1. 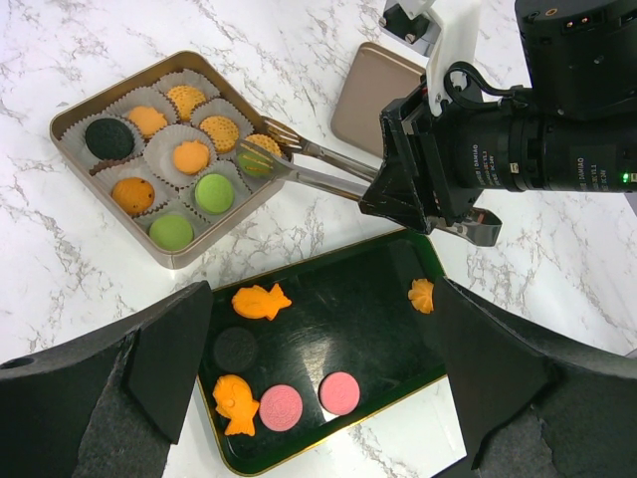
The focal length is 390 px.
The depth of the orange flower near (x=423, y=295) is 48.4 centimeters.
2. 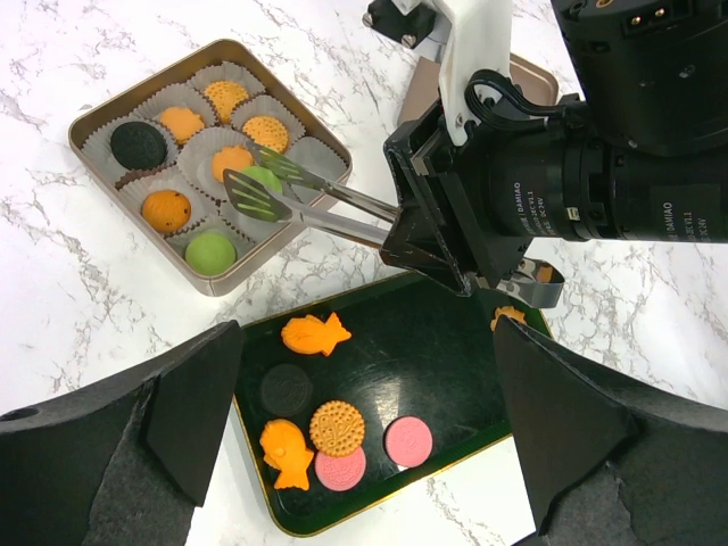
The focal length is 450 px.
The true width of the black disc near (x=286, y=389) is 4.5 centimeters.
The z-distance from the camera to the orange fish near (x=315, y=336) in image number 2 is 40.4 centimeters.
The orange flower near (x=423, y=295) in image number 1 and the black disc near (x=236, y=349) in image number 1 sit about 23.3 centimeters from each other.
